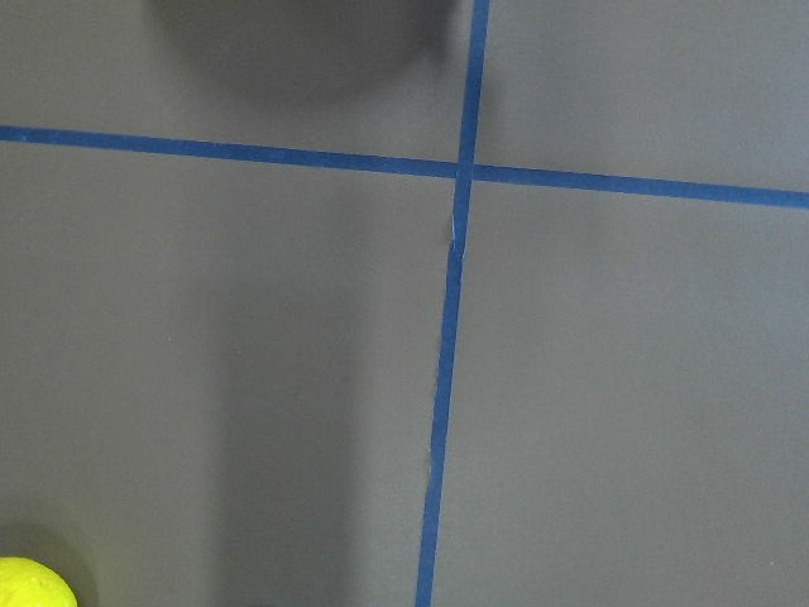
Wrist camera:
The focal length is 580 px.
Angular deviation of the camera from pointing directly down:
2°
